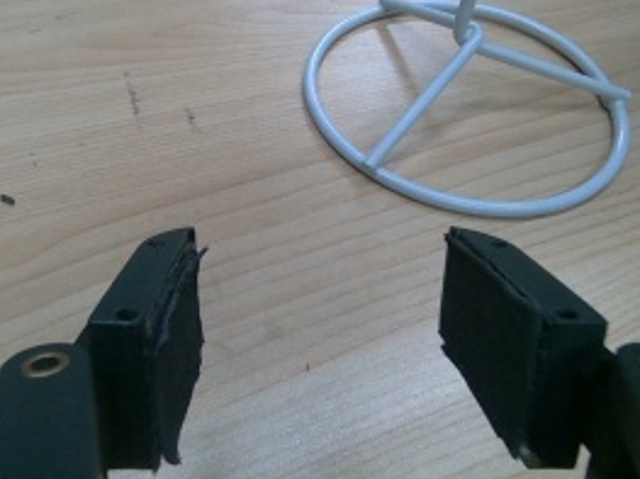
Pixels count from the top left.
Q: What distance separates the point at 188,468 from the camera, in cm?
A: ~13.8 cm
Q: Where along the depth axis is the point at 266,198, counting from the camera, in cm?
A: ~19.5 cm
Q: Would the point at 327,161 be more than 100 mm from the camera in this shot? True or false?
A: true
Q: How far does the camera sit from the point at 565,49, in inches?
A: ~10.3 in
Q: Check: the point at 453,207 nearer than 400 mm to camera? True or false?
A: true
